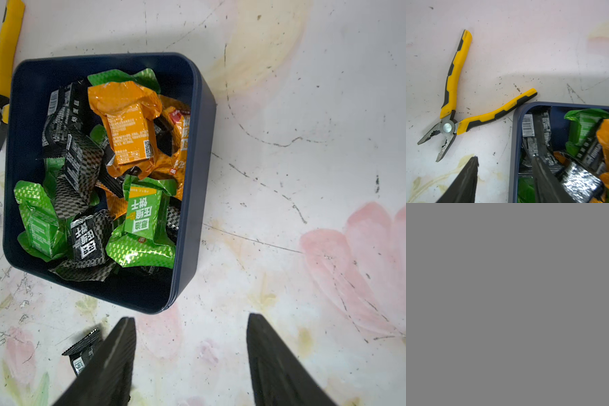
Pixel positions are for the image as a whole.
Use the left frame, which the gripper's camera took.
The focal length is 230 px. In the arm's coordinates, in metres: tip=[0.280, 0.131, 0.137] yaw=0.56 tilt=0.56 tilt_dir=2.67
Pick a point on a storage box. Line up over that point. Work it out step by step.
Storage box: pixel (200, 197)
Going straight down, the gripper lands at: (230, 259)
Gap right in the picture ≈ -0.023 m
Gap up in the picture ≈ 0.055 m
Picture right, in the arm's axes = (cos(yaw), sin(yaw)) = (cos(0.56), sin(0.56)) = (0.847, 0.531)
Picture up, in the arm's axes = (-sin(yaw), cos(yaw)) = (-0.531, 0.847)
Move = gap right × picture right + gap up × picture up = -0.023 × (0.847, 0.531) + 0.055 × (-0.531, 0.847) = (-0.049, 0.034) m
Goal = tip + move = (0.280, 0.131) + (-0.049, 0.034) = (0.231, 0.165) m
Distance to move = √((-0.049)² + 0.034²) = 0.060 m
Lined up already (within 0.02 m)? 0.060 ≥ 0.02, so no
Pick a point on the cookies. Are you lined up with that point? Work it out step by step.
Cookies: pixel (109, 176)
Going straight down, the gripper lands at: (230, 259)
Gap right in the picture ≈ -0.110 m
Gap up in the picture ≈ 0.073 m
Picture right, in the arm's axes = (cos(yaw), sin(yaw)) = (cos(0.56), sin(0.56)) = (0.847, 0.531)
Picture up, in the arm's axes = (-sin(yaw), cos(yaw)) = (-0.531, 0.847)
Move = gap right × picture right + gap up × picture up = -0.110 × (0.847, 0.531) + 0.073 × (-0.531, 0.847) = (-0.132, 0.003) m
Goal = tip + move = (0.280, 0.131) + (-0.132, 0.003) = (0.148, 0.134) m
Distance to move = √((-0.132)² + 0.003²) = 0.132 m
Lined up (within 0.02 m)? 0.132 ≥ 0.02, so no
